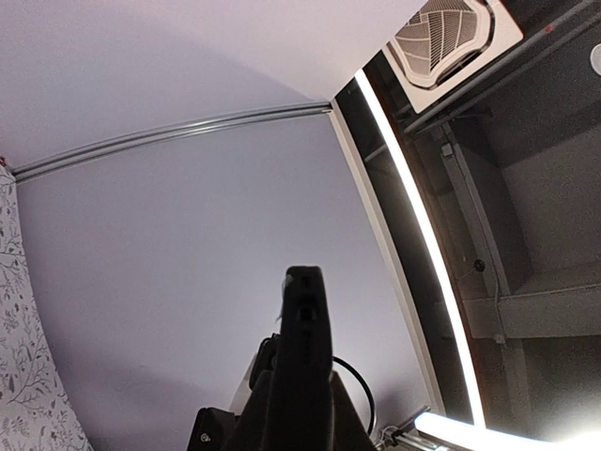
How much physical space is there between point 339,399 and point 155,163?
80.7cm

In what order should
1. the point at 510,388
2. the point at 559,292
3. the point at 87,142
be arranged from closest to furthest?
1. the point at 87,142
2. the point at 559,292
3. the point at 510,388

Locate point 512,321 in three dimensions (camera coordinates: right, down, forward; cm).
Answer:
(161.4, 75.5, 196.3)

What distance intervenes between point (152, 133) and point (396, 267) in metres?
2.412

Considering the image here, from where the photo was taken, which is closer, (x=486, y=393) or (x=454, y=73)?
(x=454, y=73)

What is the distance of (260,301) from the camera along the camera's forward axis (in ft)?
2.553

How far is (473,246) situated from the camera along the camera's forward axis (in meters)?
2.449

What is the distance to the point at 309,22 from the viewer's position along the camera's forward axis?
1.834 feet

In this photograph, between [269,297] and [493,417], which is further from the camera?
[493,417]

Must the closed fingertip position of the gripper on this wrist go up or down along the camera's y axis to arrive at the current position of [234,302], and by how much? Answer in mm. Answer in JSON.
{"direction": "down", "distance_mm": 144}

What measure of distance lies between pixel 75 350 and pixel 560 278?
2.704 metres

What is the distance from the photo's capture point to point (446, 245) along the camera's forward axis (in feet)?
8.627

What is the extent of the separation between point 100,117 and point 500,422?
3419mm

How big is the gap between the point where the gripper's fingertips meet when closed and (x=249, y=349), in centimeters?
70.1

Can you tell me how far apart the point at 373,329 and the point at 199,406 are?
518mm

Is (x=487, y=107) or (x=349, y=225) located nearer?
(x=349, y=225)

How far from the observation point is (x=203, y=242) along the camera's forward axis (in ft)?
2.492

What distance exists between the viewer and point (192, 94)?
678 mm

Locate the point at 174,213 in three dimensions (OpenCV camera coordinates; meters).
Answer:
(-0.303, -0.019, 0.749)

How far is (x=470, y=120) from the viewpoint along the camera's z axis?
7.641 ft

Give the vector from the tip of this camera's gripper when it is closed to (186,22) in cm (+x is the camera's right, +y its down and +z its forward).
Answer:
(-18.9, -38.9, 35.5)

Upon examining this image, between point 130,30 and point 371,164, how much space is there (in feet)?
8.581

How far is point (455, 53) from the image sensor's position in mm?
1583

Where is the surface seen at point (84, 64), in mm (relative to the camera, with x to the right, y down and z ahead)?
(-371, -272, 425)

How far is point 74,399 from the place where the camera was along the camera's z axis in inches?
20.59

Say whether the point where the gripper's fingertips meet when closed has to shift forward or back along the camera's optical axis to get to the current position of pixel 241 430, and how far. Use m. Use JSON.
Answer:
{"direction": "back", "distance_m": 0.031}

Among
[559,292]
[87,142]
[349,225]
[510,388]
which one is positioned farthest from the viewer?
[510,388]
